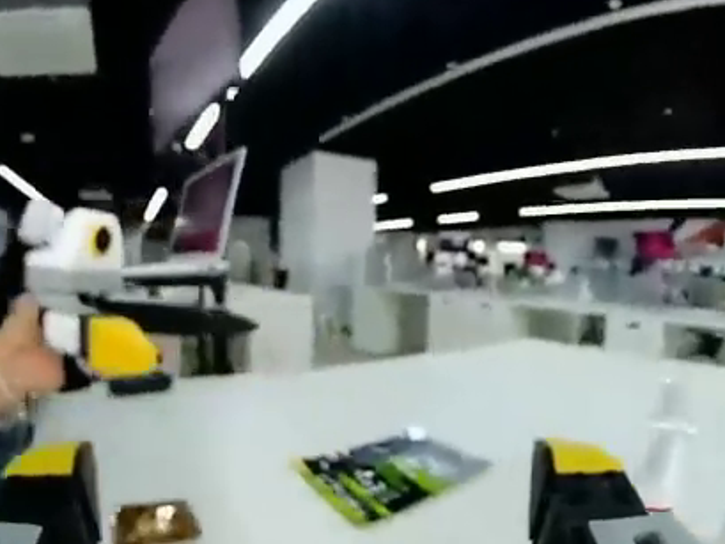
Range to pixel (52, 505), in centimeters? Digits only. 5
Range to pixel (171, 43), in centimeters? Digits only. 78
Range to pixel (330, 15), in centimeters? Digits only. 243
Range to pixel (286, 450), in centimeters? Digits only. 35
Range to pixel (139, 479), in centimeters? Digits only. 25
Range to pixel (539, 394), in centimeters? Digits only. 54
